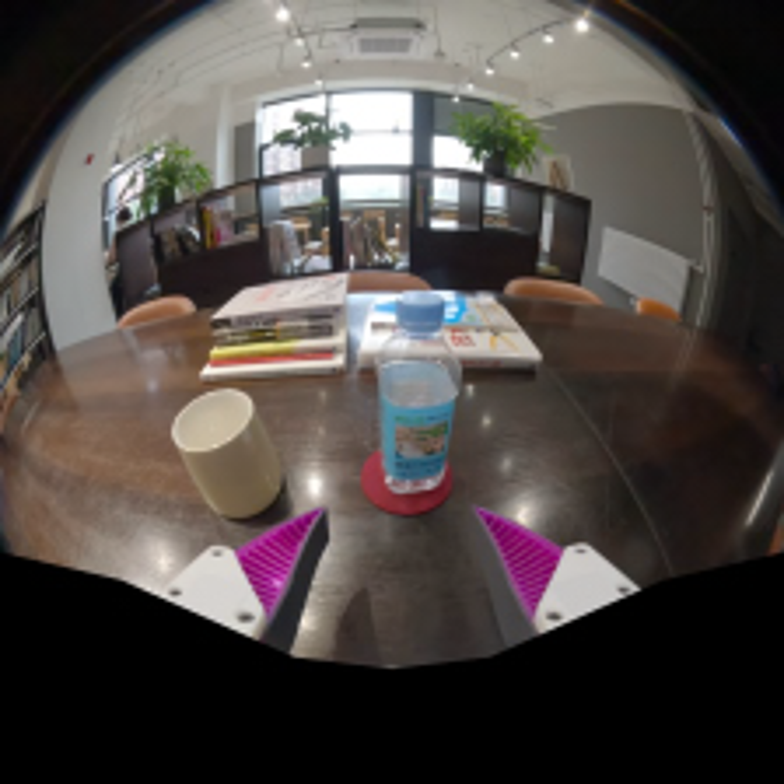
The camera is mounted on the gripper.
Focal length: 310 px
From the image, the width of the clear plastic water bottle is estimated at 5.4 cm.
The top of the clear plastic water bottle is 17.7 cm above the table.
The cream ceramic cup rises 8.8 cm from the table.
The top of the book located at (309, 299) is 8.3 cm above the table.
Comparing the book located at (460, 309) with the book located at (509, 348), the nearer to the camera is the book located at (509, 348).
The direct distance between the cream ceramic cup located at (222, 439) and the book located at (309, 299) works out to 30.2 cm.
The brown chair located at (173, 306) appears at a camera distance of 75.7 cm.
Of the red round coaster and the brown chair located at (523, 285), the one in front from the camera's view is the red round coaster.
